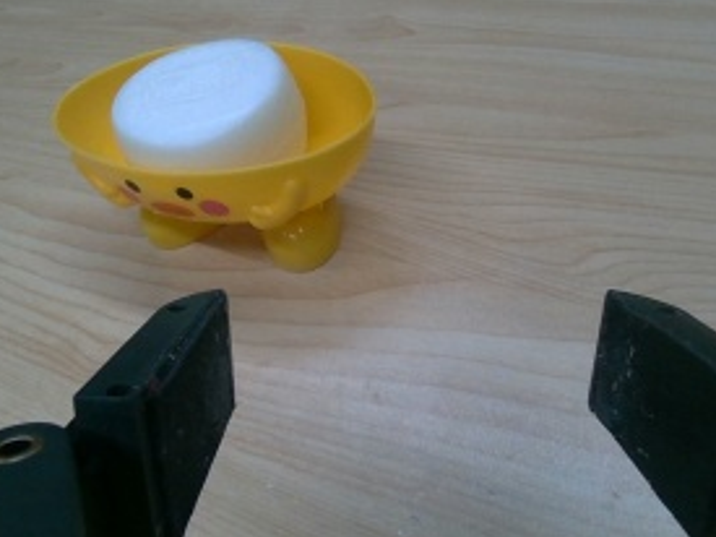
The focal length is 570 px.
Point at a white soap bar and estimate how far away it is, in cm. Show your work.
Location: (206, 113)
Opposite edges: (112, 118), (301, 94)
Size in pixels = sqrt((301 - 112)^2 + (118 - 94)^2) = 191 px
Actual size: about 6.4 cm
Distance = focal length * actual size / size in pixels = 570 * 6.4 / 191 = 19.1 cm
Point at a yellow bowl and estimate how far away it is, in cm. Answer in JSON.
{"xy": [272, 196], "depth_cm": 18.2}
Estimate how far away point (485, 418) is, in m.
0.173
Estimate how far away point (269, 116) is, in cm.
18.5
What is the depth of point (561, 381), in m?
0.176
